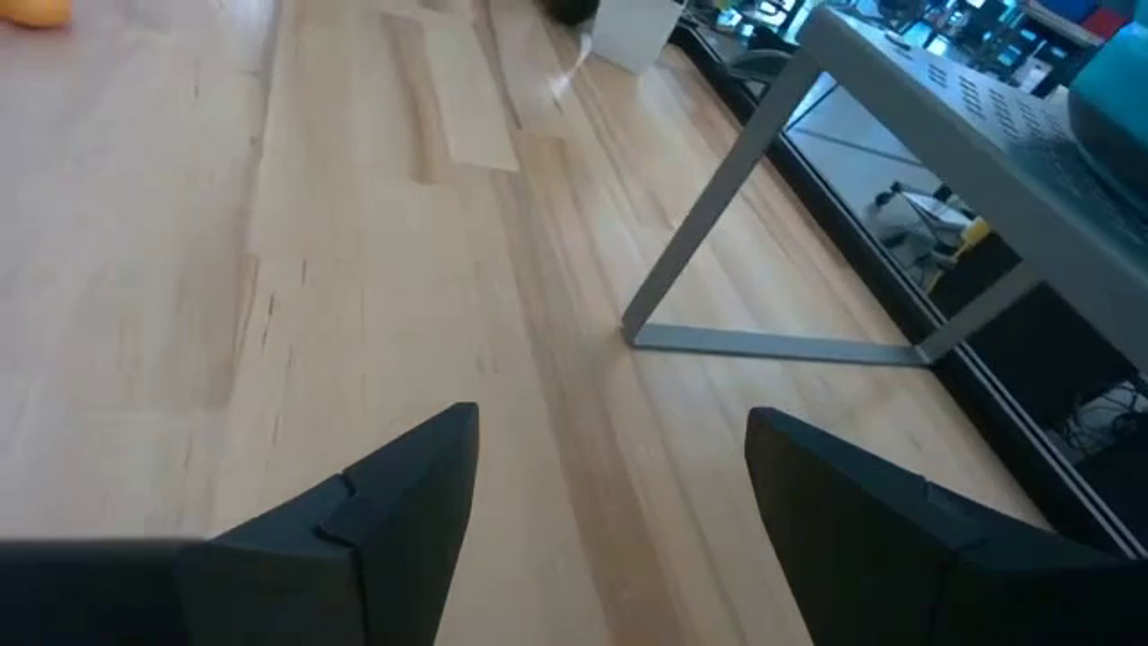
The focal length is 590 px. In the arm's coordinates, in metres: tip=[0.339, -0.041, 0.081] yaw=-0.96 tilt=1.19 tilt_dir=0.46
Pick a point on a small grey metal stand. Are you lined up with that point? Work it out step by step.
Small grey metal stand: pixel (987, 135)
Going straight down, the gripper lands at: (488, 613)
Error right in the image ≈ 0.073 m
Error up in the image ≈ 0.065 m
Image right, in the arm's axes = (cos(yaw), sin(yaw)) = (cos(-0.96), sin(-0.96)) = (0.574, -0.819)
Image up, in the arm's axes = (-sin(yaw), cos(yaw)) = (0.819, 0.574)
Move = error right · image right + error up · image up = 0.073 · (0.574, -0.819) + 0.065 · (0.819, 0.574) = (0.095, -0.022) m
Goal = tip + move = (0.339, -0.041) + (0.095, -0.022) = (0.434, -0.063) m
Length of the move = √(0.095² + (-0.022)²) = 0.098 m
Lined up (within 0.02 m)? 0.098 ≥ 0.02, so no
